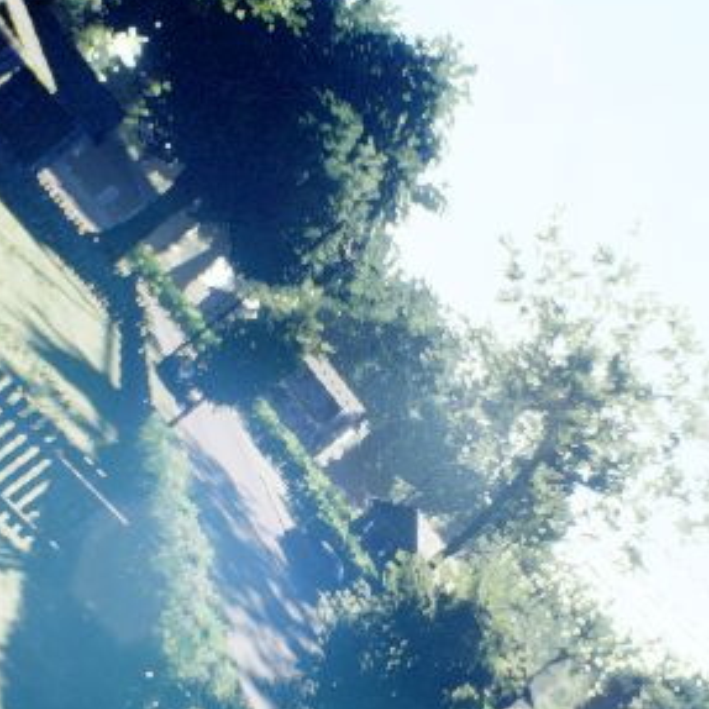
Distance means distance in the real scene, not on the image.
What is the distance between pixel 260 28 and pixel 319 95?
4618 millimetres

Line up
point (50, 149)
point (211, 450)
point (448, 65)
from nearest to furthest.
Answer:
point (211, 450) < point (50, 149) < point (448, 65)

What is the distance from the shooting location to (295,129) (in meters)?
48.3

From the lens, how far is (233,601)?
2012cm

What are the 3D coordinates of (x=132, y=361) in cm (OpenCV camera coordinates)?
(-833, 49, 2984)

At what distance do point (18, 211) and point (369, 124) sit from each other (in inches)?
1143

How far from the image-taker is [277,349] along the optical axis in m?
28.5

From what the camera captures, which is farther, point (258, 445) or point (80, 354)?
point (258, 445)

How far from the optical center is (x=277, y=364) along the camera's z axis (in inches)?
1109

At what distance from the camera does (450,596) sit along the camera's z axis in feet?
36.0

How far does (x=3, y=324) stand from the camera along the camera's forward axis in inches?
780

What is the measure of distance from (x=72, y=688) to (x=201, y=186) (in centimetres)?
4955

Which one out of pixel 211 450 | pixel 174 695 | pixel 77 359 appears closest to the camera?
pixel 174 695

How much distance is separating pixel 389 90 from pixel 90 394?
4235 centimetres

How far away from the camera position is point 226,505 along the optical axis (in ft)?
97.2

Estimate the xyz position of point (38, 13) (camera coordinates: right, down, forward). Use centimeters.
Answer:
(-1310, -1367, 3540)

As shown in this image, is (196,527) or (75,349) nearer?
(196,527)

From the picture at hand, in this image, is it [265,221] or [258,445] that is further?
[258,445]

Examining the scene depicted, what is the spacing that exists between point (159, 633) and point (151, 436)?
7.99 m

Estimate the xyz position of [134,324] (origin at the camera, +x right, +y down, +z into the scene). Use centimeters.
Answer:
(-1012, -108, 3696)

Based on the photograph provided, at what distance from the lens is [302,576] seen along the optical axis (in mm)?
33376

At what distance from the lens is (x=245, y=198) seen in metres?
51.1

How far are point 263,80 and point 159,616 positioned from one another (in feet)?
139
